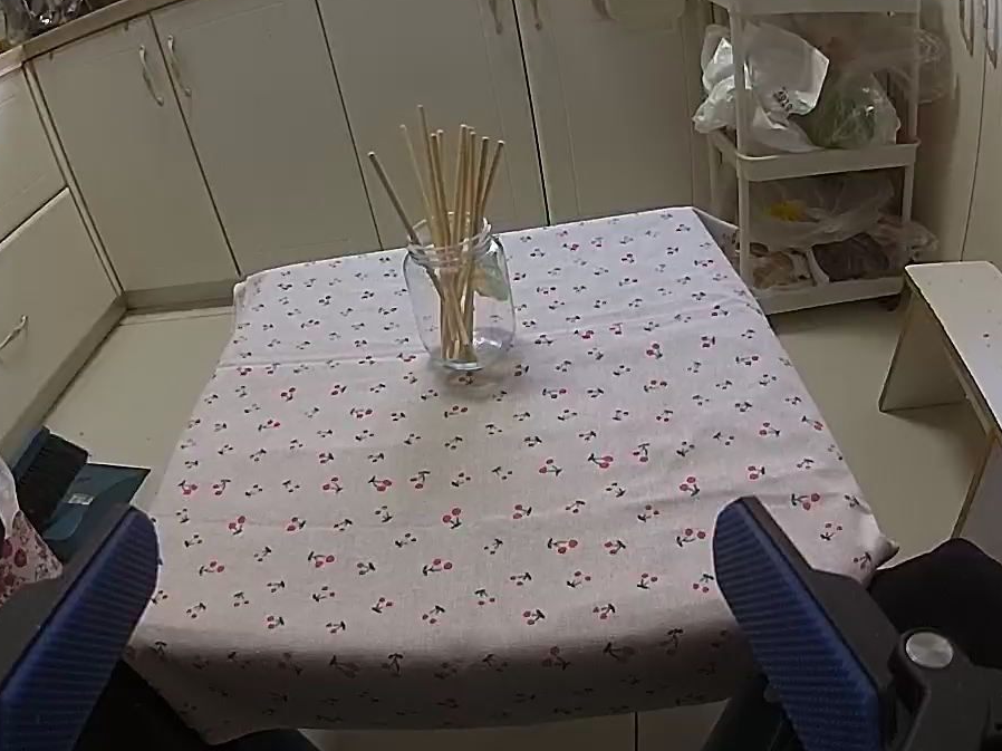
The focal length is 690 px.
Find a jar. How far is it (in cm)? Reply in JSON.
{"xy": [460, 290], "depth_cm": 54.7}
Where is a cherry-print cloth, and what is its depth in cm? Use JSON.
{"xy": [391, 541], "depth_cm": 44.2}
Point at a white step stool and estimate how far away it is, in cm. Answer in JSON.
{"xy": [967, 340], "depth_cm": 68.1}
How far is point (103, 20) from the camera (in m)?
1.281
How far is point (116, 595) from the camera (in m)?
0.095
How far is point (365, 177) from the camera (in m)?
1.444
